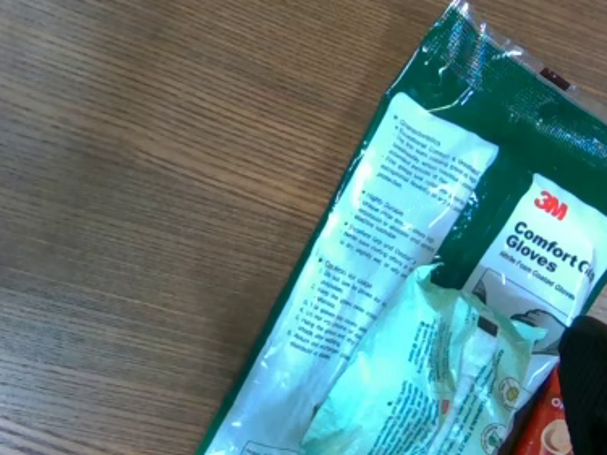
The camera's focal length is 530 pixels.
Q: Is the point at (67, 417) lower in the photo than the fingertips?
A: yes
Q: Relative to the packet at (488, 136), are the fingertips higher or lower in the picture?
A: lower
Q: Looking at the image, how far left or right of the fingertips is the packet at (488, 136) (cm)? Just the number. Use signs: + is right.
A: +8.8
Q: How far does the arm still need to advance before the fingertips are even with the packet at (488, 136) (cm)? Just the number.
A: 14.0
